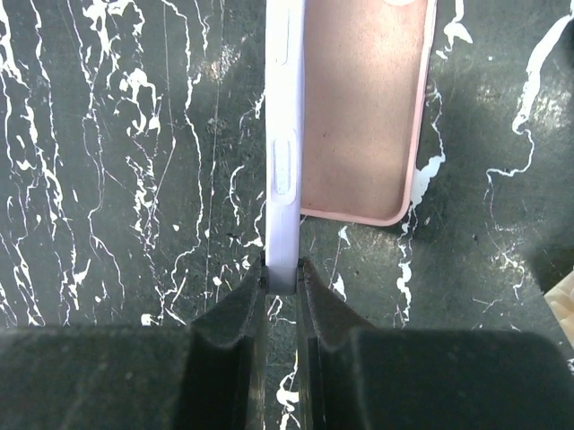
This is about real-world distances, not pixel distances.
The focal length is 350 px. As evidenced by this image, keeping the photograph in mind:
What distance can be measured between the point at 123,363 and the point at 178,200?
0.739ft

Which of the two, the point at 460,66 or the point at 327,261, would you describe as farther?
the point at 327,261

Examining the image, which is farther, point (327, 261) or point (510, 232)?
point (327, 261)

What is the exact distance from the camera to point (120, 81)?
237 mm

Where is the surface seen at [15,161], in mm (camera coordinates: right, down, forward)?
(-237, -50, 304)

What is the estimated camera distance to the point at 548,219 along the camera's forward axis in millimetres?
165

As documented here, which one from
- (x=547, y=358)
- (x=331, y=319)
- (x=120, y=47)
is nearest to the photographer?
(x=547, y=358)

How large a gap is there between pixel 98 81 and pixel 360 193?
0.199 metres

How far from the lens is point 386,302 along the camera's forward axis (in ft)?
0.684

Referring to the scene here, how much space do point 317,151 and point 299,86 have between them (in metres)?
0.085

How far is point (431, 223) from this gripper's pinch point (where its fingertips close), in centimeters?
8.8

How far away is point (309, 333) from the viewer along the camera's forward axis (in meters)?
0.073

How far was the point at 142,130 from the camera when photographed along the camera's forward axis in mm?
242

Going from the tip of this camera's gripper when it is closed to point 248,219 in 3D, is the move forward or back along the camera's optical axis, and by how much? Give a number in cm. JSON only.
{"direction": "forward", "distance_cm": 8.0}

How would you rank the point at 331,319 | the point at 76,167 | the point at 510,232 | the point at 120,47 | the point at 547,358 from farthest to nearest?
the point at 76,167 > the point at 120,47 > the point at 510,232 > the point at 331,319 > the point at 547,358

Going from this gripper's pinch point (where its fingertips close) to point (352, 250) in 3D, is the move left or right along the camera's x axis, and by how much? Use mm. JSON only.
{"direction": "right", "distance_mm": 40}

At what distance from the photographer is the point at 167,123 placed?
232 mm

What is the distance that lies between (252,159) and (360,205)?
72 millimetres

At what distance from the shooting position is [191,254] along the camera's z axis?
0.256 meters

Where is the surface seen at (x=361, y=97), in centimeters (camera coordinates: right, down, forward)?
(3.8, -6.2, 18.0)

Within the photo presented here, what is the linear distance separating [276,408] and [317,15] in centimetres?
26.4

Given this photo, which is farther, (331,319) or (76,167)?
(76,167)

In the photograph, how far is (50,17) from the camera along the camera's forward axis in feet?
0.802

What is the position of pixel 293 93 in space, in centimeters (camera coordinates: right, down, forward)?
(0.2, -4.0, 11.2)

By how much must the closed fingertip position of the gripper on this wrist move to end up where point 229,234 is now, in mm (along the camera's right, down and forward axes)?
(-38, -9, 89)

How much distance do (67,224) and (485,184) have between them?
31.5cm

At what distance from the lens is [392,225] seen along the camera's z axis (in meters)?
0.195
